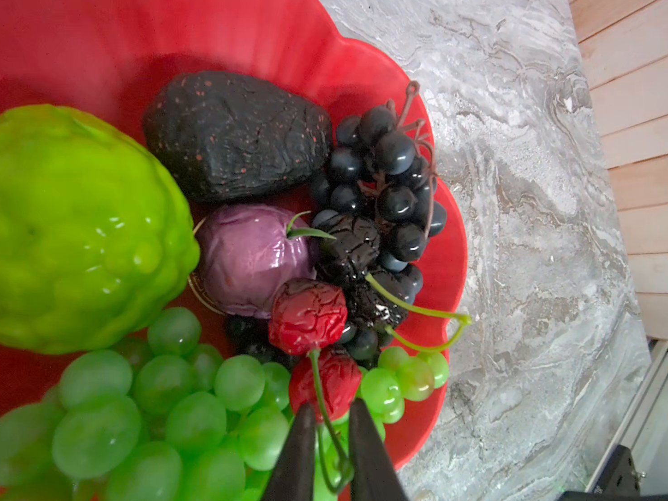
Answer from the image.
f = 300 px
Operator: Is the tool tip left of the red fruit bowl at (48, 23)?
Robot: nope
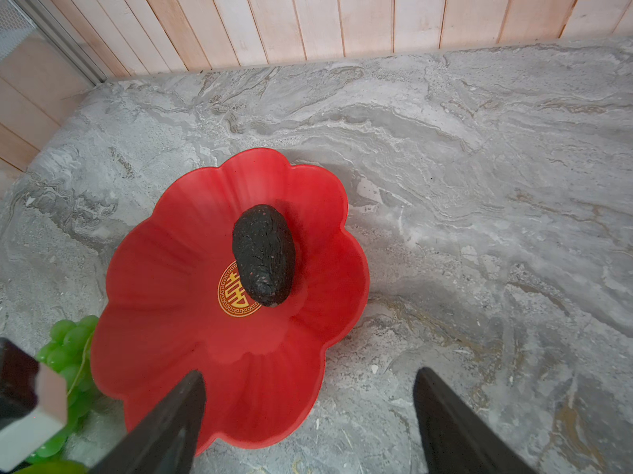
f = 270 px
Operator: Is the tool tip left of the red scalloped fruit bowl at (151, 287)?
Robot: nope
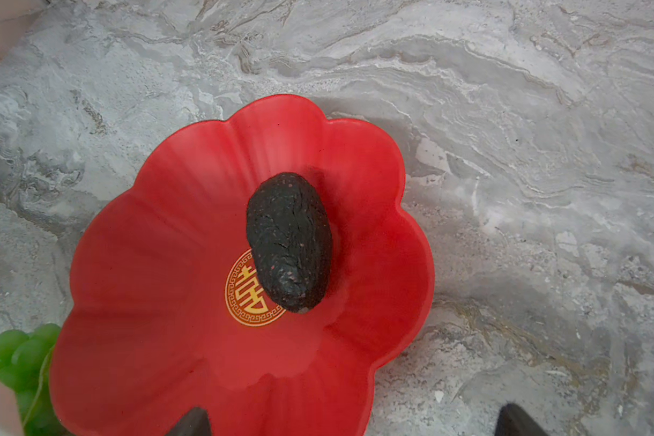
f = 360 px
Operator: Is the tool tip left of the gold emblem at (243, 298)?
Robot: nope
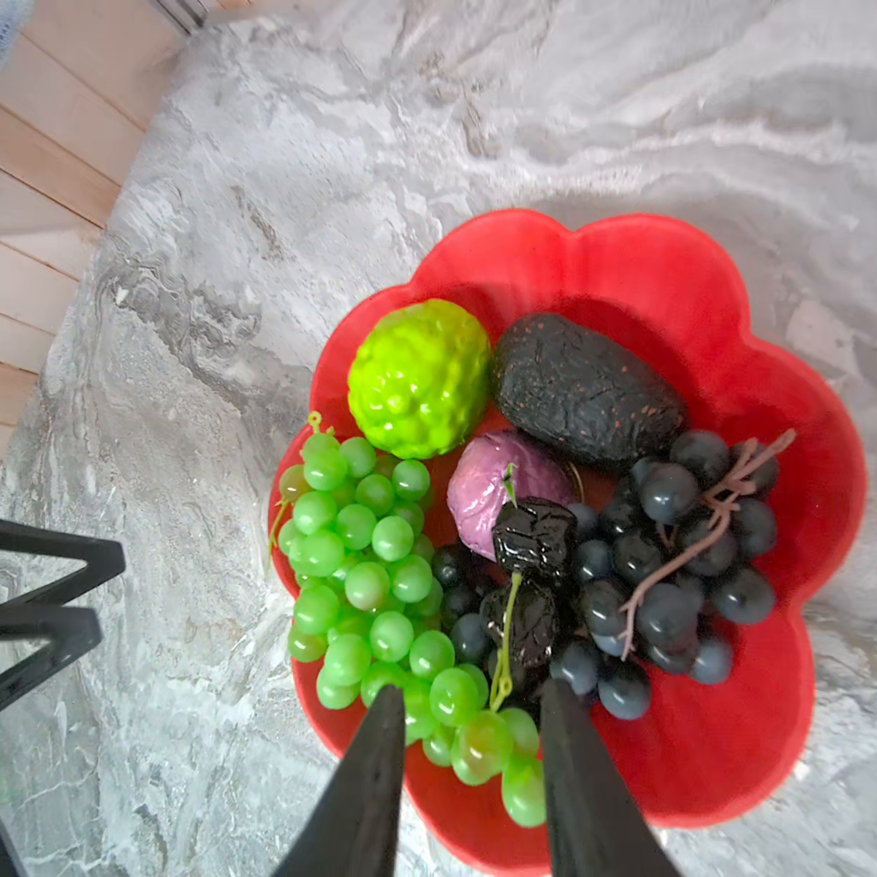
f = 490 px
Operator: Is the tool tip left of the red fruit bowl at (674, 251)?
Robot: yep
